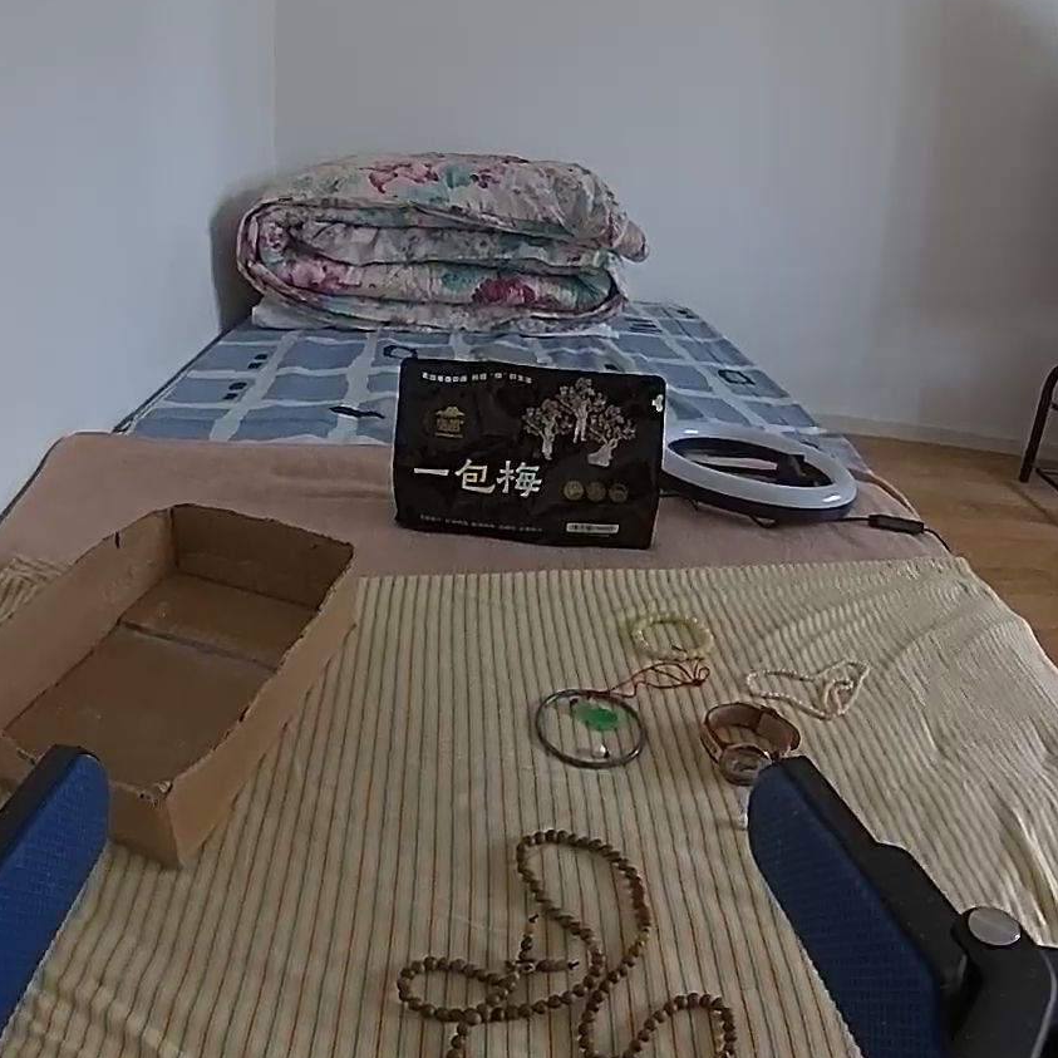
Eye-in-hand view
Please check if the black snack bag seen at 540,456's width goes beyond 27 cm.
no
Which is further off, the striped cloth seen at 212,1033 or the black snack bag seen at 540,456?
black snack bag
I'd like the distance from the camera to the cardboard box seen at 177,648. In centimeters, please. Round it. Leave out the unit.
52
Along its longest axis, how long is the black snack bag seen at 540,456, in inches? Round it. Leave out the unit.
9
